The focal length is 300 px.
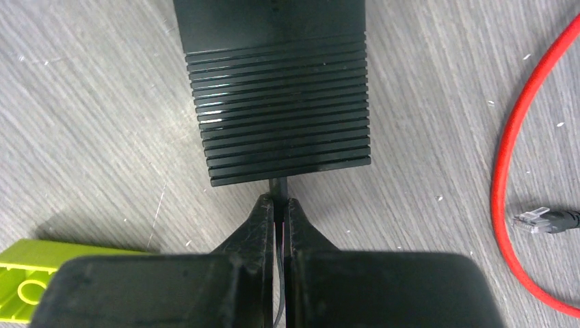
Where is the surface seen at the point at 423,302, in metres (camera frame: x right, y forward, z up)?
(0.014, 0.031, -0.014)

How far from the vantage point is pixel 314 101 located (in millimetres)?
109

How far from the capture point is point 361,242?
6.44 inches

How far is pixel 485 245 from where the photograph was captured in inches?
6.78

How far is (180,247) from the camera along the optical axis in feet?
0.507

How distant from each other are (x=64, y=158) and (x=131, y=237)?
4.9 centimetres

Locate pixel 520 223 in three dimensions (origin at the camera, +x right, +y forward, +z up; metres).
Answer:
(0.125, 0.155, -0.030)

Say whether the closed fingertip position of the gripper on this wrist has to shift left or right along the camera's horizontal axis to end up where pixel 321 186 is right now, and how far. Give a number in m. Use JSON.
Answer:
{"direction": "right", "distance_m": 0.021}

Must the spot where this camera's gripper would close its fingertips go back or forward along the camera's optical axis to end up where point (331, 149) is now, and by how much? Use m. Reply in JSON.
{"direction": "back", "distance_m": 0.034}

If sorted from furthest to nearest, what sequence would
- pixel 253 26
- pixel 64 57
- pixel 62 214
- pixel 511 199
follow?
1. pixel 511 199
2. pixel 62 214
3. pixel 64 57
4. pixel 253 26

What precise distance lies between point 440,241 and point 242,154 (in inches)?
5.03

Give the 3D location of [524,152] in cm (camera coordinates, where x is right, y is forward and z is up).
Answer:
(12.6, 15.5, 0.8)

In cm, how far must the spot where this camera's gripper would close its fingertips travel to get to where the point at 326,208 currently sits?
2.5

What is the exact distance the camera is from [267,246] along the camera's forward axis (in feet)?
0.282

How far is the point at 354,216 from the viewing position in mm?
158

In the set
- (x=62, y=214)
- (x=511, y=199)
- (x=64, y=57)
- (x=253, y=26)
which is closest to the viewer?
(x=253, y=26)

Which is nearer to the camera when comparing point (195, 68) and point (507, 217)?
point (195, 68)

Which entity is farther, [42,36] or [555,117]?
[555,117]

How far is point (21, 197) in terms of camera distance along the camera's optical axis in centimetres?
13.8

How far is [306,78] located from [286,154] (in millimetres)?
29

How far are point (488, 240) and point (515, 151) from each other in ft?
0.177

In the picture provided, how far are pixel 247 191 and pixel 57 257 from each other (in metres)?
0.091

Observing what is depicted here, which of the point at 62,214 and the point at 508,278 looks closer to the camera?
the point at 62,214

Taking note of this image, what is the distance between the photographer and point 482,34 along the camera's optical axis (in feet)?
0.437

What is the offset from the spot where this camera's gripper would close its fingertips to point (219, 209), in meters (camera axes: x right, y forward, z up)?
(-0.031, 0.000, -0.003)

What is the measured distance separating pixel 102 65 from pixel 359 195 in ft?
0.435

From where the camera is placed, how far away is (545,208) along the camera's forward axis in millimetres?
157
